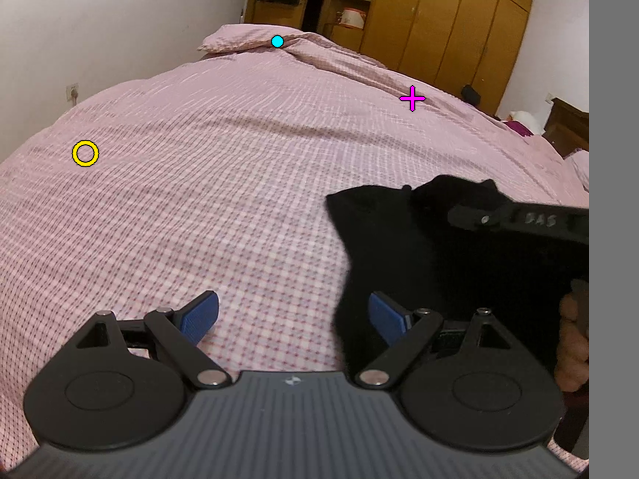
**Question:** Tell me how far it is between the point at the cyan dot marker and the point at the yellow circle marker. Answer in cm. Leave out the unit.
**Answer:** 96.2

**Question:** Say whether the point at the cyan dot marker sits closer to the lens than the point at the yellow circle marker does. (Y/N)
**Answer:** N

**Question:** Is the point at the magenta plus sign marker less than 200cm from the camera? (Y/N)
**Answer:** Y

